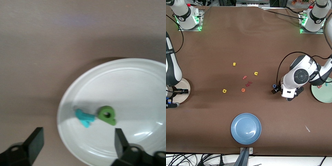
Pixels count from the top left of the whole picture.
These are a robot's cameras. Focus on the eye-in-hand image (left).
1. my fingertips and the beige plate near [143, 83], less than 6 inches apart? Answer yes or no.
yes
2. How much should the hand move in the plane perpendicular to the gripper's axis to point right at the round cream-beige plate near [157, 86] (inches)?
4.2 inches right, 2.0 inches up
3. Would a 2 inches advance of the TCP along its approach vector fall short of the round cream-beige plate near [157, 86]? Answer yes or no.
no
